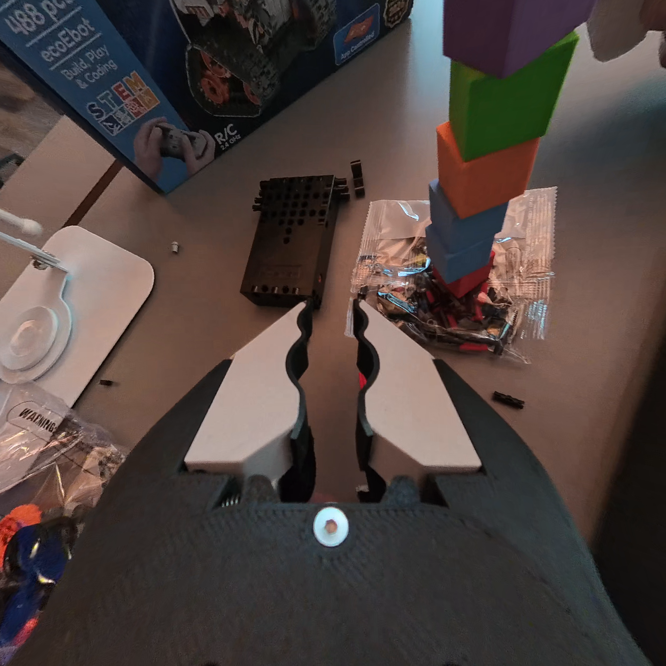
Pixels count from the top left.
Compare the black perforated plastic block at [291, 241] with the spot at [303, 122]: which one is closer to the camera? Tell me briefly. The black perforated plastic block at [291, 241].
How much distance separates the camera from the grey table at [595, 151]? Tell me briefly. That's 0.202 m.
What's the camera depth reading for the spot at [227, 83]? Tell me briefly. Estimated at 0.242 m.
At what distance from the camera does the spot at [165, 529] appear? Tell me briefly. 0.052 m, roughly.
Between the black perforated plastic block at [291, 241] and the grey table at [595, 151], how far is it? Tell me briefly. I get 0.229 m.
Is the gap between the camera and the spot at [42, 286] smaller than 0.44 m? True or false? True
